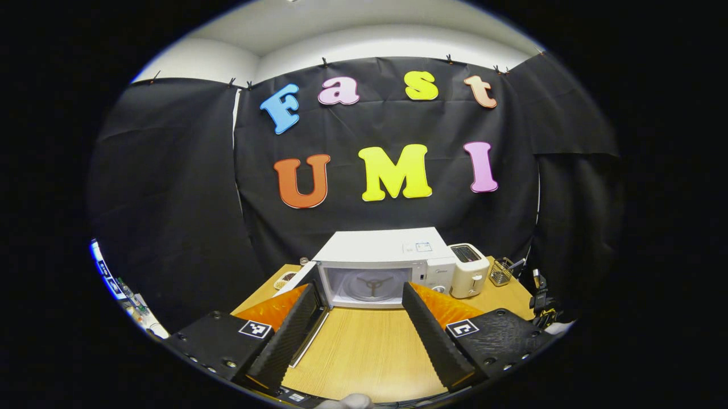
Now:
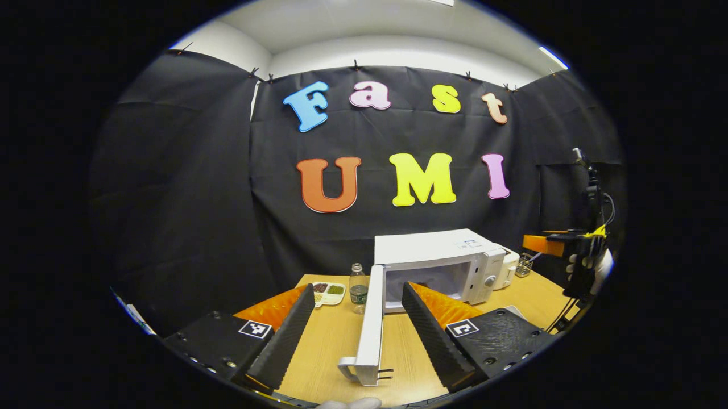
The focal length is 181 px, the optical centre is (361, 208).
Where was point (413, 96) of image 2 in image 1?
[384, 87]
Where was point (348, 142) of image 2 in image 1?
[319, 140]
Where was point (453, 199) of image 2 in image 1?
[428, 192]
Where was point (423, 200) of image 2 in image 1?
[394, 194]
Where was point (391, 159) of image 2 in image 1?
[360, 154]
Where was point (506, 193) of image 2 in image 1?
[493, 186]
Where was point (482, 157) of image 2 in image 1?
[464, 146]
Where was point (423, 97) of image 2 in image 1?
[395, 86]
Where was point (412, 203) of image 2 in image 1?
[382, 197]
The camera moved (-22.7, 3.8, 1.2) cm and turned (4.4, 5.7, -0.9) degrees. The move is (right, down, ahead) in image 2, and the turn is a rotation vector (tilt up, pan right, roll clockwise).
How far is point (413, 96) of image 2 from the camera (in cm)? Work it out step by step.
Same point in image 1: (384, 87)
Lens distortion: too large to triangulate
Depth by eye ≈ 78.6 cm
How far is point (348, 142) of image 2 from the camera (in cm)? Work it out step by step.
Same point in image 1: (319, 140)
Lens distortion: too large to triangulate
Depth by eye ≈ 81.7 cm
